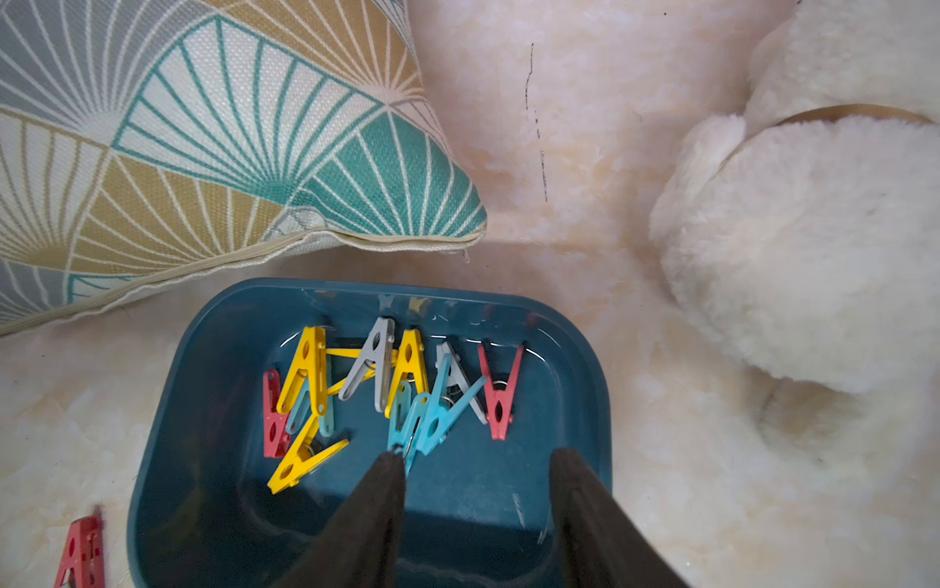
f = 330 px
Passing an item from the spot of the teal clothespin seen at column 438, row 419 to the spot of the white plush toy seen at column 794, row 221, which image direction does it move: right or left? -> right
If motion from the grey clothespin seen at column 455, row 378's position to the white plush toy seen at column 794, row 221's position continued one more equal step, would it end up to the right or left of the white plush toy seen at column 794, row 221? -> right
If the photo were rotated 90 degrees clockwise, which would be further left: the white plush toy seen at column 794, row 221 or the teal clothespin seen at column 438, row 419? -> the teal clothespin
